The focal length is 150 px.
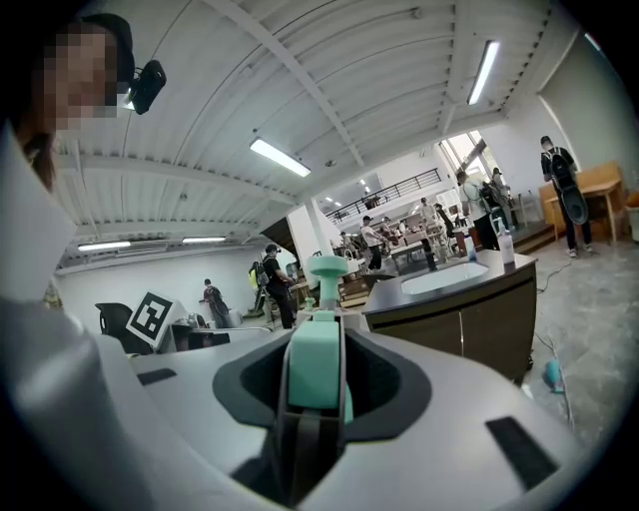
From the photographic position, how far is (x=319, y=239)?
12.108 feet

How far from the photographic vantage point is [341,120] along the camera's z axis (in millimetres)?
1829

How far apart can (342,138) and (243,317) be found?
19.295 ft

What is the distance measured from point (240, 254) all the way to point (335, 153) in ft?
15.40

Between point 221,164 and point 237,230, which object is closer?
point 221,164

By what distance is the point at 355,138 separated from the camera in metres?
2.31

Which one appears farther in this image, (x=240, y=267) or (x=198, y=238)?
(x=240, y=267)

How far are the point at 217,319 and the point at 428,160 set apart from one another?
9.45 meters

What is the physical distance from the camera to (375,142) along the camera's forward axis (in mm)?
2528

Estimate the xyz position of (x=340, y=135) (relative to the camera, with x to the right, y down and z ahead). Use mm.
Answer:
(317, -2020, 2150)

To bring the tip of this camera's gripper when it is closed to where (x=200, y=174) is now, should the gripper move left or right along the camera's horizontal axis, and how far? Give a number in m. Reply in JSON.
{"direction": "left", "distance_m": 1.861}

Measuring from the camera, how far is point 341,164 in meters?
3.05

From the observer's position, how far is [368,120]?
1.92 m

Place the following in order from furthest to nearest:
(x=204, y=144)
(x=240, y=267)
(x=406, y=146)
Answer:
(x=240, y=267) → (x=406, y=146) → (x=204, y=144)

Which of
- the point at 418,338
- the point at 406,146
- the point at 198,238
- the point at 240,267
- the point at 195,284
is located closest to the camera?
the point at 418,338

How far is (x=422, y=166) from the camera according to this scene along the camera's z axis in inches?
195.32

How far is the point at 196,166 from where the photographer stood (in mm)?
1649

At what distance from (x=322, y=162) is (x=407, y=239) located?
7.684 ft

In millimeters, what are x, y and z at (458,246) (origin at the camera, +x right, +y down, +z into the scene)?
(2634, -165, 2320)

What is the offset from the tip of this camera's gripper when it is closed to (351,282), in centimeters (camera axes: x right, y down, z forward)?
(66.9, 58.0, 317.6)

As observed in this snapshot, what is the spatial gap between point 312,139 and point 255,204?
7.179 feet

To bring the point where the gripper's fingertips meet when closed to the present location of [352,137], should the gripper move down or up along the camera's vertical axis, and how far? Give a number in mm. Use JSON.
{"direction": "up", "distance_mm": 2146}

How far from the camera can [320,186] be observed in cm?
350.2

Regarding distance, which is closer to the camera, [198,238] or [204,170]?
[204,170]

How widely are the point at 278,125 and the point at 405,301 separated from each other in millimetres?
2386

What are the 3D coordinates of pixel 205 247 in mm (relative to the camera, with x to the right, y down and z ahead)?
(-3812, -245, 4195)

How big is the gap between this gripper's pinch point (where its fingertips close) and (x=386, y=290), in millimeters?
815
